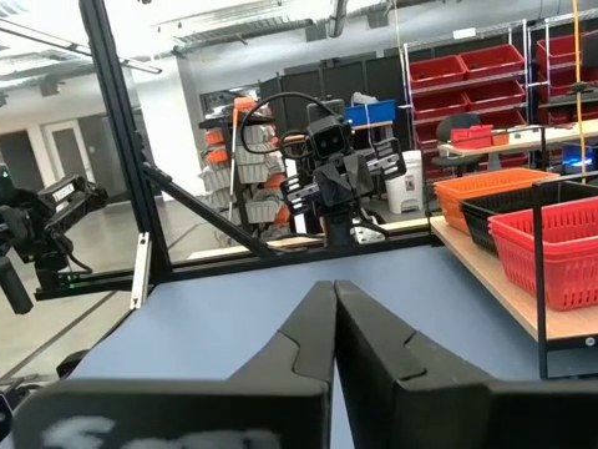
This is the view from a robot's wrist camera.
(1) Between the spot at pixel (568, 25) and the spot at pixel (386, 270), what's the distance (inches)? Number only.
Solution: 158.3
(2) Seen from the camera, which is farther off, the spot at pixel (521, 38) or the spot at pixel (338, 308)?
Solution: spot at pixel (521, 38)
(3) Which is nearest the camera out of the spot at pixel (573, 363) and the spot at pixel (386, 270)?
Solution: spot at pixel (573, 363)
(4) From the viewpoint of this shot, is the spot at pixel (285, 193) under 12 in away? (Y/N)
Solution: N
